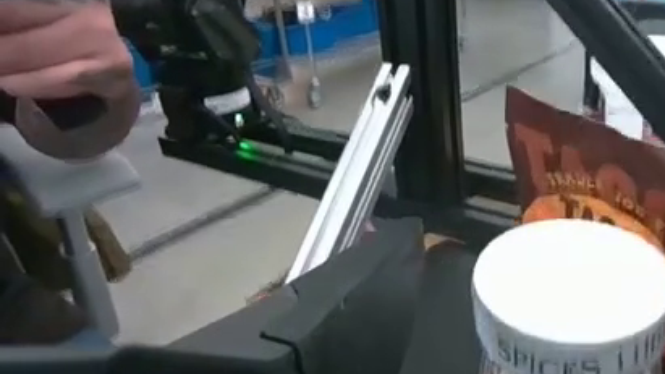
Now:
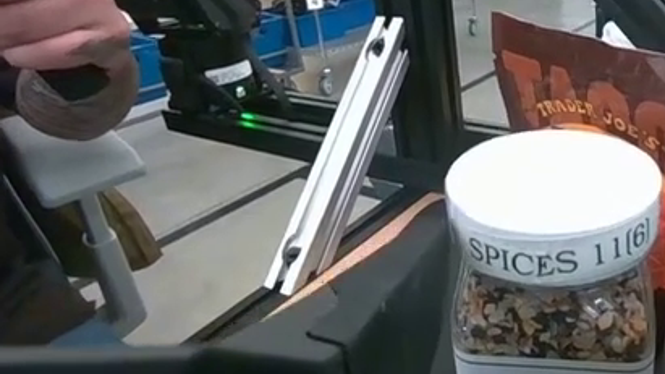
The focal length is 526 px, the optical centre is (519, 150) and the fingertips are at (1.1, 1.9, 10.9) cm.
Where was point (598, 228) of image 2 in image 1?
[619, 338]
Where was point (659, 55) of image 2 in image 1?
out of view
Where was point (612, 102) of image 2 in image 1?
[621, 184]
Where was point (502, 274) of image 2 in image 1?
out of view
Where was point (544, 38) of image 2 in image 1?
[557, 118]
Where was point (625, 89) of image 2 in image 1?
[635, 174]
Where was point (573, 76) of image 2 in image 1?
[584, 156]
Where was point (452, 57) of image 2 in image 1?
[455, 97]
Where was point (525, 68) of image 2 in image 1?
[536, 141]
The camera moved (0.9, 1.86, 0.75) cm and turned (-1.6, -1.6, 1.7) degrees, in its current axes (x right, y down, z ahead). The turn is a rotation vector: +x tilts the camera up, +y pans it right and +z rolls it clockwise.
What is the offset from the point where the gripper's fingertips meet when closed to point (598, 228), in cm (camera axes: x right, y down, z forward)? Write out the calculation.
Same point in image 1: (619, 338)
Lens distortion: small
Corrected for the turn = (619, 338) rotated by (1.6, 1.6, -1.7) degrees = (639, 319)
Shift in y = 319 - 228 = 91 px
Pixels from centre = 319 - 150 = 169 px
Depth = (focal length · move down - pixels from centre · move ahead) / shift = (526 · 1.86 - 169 · 0.75) / 91 = (978.36 - 126.75) / 91 = 851.61 / 91 = 9.4 cm
Right of the camera = (x - centre x) · depth / focal length = (598 - 519) · 9.4 / 526 = 1.4 cm
Down from the camera = (y - centre y) · depth / focal length = (228 - 150) · 9.4 / 526 = 1.4 cm
From the fingertips = (right, down, depth) - fingertips = (1.4, 1.4, 9.4) - (1.1, 1.9, 10.9) = (0.3, -0.5, -1.5) cm
Between the fingers? yes
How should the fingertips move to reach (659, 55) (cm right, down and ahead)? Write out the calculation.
Same point in image 1: out of view, so can't triangulate
Estimated depth ≈ 13.0 cm
Right of the camera = (x - centre x) · depth / focal length = (659 - 519) · 13.0 / 526 = 3.5 cm
Down from the camera = (y - centre y) · depth / focal length = (55 - 150) · 13.0 / 526 = -2.3 cm
From the fingertips = (right, down, depth) - fingertips = (3.5, -2.3, 13.0) - (1.1, 1.9, 10.9) = (2.4, -4.2, 2.1) cm
Between the fingers? no
